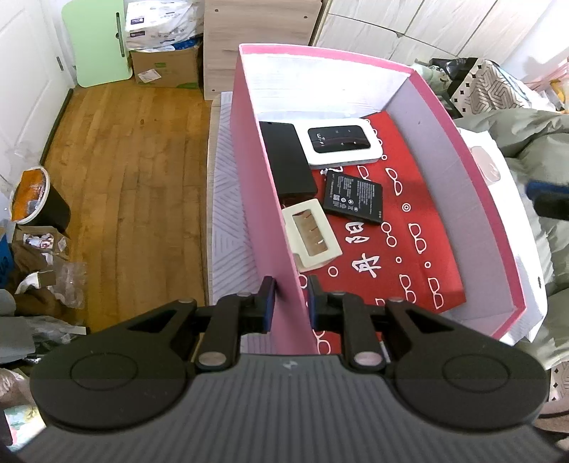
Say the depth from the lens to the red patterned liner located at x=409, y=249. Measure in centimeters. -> Looks like 24.6 cm.
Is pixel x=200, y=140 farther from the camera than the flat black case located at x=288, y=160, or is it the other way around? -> Looks like pixel x=200, y=140.
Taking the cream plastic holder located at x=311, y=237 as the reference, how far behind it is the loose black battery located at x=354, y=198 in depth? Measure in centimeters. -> That's about 3.4 cm.
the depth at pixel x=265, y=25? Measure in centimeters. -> The camera is 85.5 cm from pixel x=265, y=25.
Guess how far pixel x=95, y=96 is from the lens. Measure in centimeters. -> About 104.7 cm.
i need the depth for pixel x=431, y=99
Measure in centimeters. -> About 24.7 cm from the camera.
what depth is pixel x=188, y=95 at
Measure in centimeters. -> It's 115.9 cm away.
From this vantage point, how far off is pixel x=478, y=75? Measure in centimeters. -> It's 68.2 cm away.
